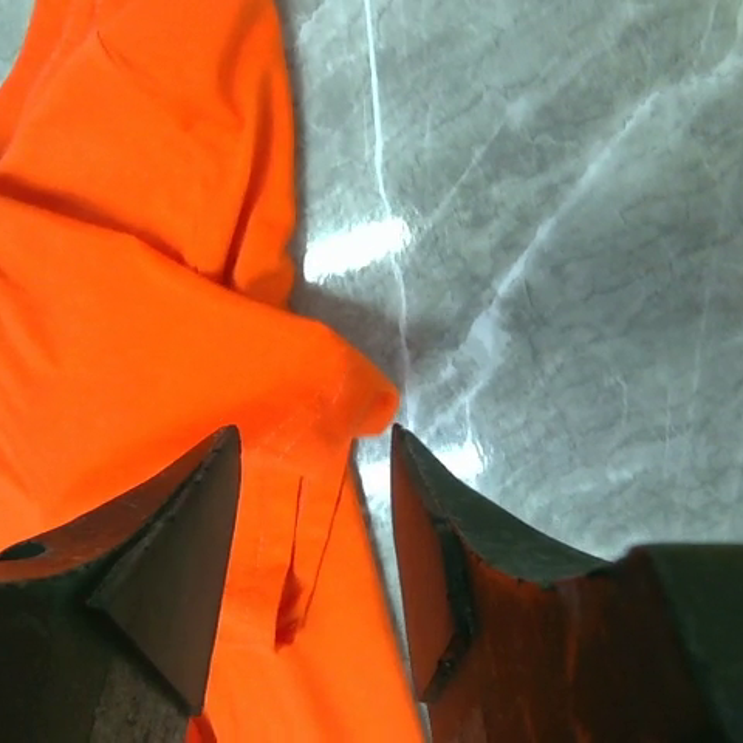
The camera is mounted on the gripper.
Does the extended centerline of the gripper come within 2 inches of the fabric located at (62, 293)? No
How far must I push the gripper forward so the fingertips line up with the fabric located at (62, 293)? Approx. 0.083 metres
